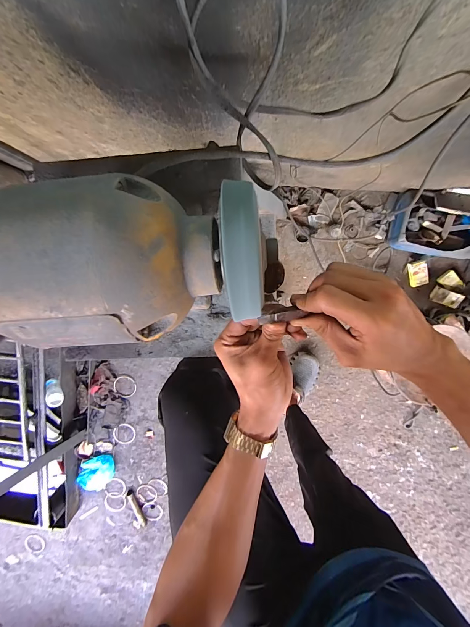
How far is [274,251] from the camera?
0.770ft

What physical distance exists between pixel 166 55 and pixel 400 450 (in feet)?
4.990

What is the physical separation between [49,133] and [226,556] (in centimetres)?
99.6

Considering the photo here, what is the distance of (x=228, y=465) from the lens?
299 mm

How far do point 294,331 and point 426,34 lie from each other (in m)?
0.426

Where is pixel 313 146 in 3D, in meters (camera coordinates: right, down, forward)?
(0.192, -0.409, 0.711)

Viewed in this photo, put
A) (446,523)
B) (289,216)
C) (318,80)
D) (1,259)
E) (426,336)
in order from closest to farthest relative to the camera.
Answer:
(1,259) < (426,336) < (318,80) < (289,216) < (446,523)

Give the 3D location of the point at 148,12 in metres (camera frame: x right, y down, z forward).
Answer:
(-0.114, -0.397, 0.384)

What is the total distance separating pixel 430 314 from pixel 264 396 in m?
1.117

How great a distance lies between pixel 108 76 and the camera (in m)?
0.520

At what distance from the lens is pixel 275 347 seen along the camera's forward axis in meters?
0.279

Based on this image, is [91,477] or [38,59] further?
[91,477]

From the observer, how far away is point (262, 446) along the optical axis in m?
0.294

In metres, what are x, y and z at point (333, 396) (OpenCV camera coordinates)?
(0.417, 0.350, 1.227)

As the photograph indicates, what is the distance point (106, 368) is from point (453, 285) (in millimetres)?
1417

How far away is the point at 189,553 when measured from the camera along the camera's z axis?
0.292 m

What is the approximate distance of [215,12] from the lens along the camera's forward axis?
364 millimetres

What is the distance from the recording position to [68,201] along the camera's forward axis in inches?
7.68

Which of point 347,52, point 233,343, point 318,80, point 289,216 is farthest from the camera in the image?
point 289,216

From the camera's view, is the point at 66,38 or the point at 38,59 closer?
the point at 66,38

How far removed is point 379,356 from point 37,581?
2150mm

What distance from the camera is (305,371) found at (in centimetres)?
114.9

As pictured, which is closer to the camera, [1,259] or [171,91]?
[1,259]
